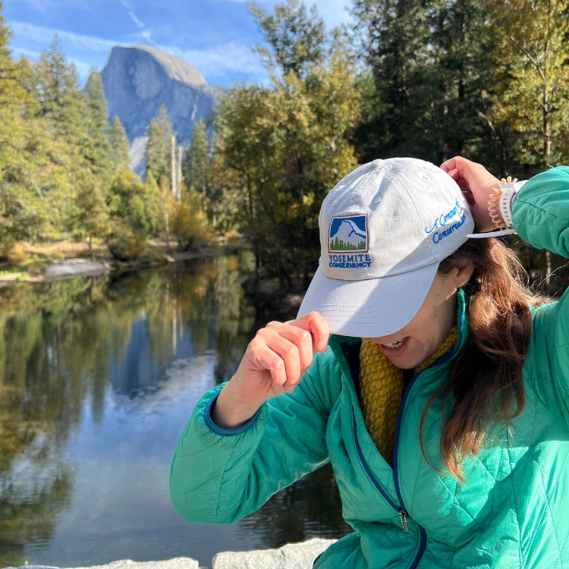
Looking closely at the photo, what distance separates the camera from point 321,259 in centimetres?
127

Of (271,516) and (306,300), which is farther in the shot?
(271,516)

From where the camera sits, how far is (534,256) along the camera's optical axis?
31.3 feet

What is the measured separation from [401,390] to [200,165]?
176 feet

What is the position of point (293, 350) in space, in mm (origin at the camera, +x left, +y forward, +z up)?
(-15, 964, -116)

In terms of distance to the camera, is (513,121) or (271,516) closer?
(271,516)

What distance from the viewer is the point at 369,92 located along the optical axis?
67.3ft

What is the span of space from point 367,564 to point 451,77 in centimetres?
1569

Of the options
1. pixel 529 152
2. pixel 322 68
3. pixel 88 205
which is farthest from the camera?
pixel 88 205

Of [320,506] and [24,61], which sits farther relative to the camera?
[24,61]

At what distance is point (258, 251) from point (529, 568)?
849 inches

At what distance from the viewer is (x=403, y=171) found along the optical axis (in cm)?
117

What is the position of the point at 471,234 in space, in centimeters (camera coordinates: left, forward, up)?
(-41, 119, 11)

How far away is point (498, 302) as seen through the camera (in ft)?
4.00

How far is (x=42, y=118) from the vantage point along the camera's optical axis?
94.9ft

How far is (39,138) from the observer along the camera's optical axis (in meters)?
19.6

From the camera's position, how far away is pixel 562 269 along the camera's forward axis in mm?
8797

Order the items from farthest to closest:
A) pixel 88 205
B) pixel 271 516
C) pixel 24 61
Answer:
pixel 88 205 → pixel 24 61 → pixel 271 516

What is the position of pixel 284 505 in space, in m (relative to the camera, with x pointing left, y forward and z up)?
(0.00, 5.74, -2.33)

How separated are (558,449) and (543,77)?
1001 cm

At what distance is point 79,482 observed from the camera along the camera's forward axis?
6168 mm

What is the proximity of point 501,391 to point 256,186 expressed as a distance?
69.3 feet

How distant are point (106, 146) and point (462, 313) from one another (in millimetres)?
44674
